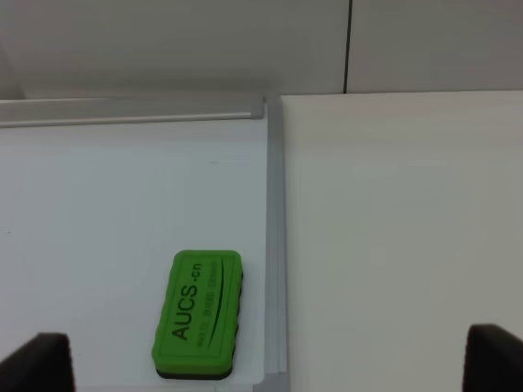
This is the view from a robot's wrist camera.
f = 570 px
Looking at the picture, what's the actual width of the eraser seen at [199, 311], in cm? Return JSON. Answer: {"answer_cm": 5.7}
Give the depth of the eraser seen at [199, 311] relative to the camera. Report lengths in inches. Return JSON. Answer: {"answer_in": 16.7}
